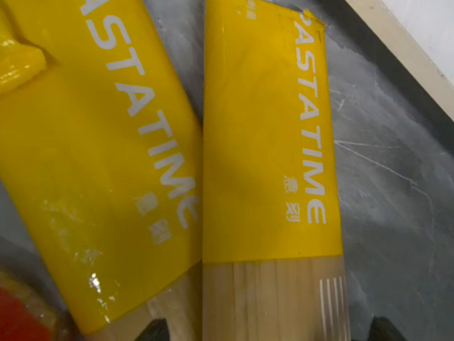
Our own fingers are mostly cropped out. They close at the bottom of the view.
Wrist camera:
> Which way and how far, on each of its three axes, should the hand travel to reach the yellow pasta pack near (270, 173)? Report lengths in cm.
0.0 right, 1.4 up, 7.3 forward
